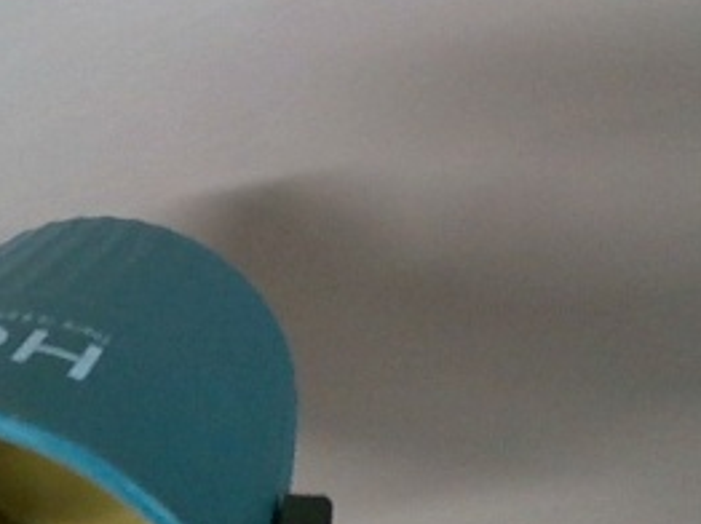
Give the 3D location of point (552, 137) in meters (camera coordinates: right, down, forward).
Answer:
(0.052, -0.032, 0.266)

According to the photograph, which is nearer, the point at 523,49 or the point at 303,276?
the point at 523,49

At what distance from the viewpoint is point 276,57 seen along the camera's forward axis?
264 mm

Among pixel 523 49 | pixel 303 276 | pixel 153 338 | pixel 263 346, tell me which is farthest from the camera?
pixel 303 276

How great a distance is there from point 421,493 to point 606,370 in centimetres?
6.3

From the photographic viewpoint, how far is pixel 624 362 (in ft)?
0.930

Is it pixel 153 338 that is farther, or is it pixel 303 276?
pixel 303 276

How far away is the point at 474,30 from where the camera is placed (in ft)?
0.848

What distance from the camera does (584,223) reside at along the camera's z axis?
272mm

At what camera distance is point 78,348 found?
0.124 meters

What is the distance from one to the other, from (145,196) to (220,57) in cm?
4.3

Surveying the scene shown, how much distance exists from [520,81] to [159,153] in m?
0.096

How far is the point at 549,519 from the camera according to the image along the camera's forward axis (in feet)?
0.982

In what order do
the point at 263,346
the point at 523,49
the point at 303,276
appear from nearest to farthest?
the point at 263,346
the point at 523,49
the point at 303,276

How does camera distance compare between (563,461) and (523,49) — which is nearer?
(523,49)

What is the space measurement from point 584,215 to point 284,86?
3.35 inches

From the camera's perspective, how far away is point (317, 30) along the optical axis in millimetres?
261

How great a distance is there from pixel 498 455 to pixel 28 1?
0.580 feet

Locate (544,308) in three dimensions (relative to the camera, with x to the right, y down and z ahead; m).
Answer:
(0.052, 0.012, 0.280)

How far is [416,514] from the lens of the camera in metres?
0.301

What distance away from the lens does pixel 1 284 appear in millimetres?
138

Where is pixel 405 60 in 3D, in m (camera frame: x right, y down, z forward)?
(0.014, -0.052, 0.262)
